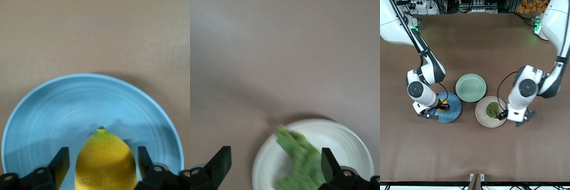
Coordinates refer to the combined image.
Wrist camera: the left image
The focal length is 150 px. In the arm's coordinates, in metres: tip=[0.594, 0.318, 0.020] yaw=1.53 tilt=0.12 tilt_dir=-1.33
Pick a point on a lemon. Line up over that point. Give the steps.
Lemon: pixel (105, 160)
Where the gripper would land: (103, 151)
Offset right in the picture: about 0.007 m
Offset up in the picture: about 0.008 m (as if seen from straight overhead; perspective puts the point's pixel below the landing spot)
Picture right, in the arm's axes = (cos(yaw), sin(yaw)) = (cos(1.53), sin(1.53)) = (0.041, 0.999)
Picture up, in the arm's axes = (-sin(yaw), cos(yaw)) = (-0.999, 0.041)
Move = offset right * picture right + offset up * picture up = 0.007 * (0.041, 0.999) + 0.008 * (-0.999, 0.041) = (-0.008, 0.007) m
Goal = tip + move = (0.594, 0.318) + (-0.008, 0.007) = (0.586, 0.325) m
Distance to move = sqrt((-0.008)^2 + 0.007^2) = 0.011 m
Lined up before the move (within 0.02 m)? 0.011 < 0.02, so yes
